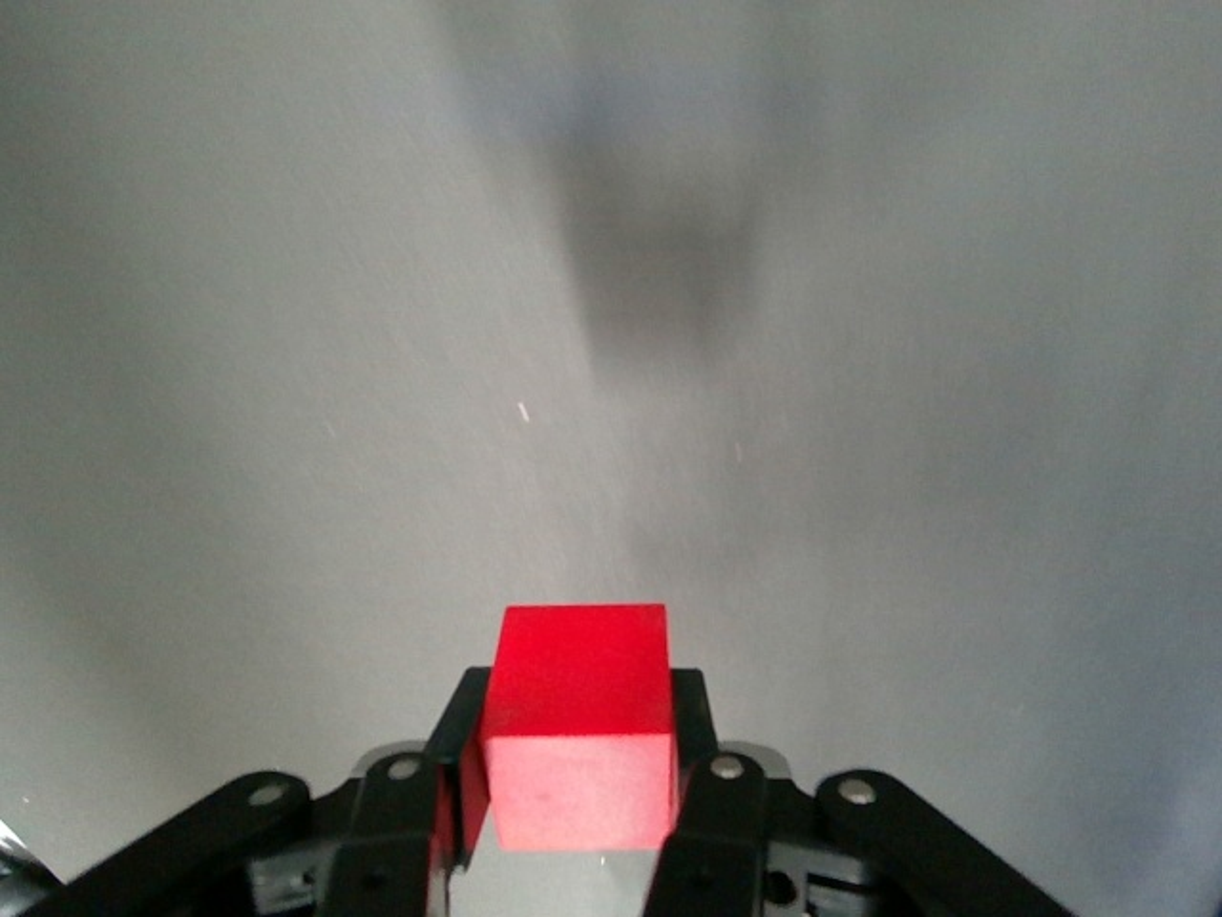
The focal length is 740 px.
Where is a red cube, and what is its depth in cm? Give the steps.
Position in the image: (579, 711)
Edges: (576, 605), (580, 848)
Apparent size = sqrt((580 - 576)^2 + (848 - 605)^2) = 243 px
True size ≈ 4.6 cm
Distance = focal length * true size / apparent size = 740 * 4.6 / 243 = 14.0 cm
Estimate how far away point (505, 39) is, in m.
0.174
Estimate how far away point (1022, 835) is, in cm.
33.8
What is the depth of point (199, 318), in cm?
21.2
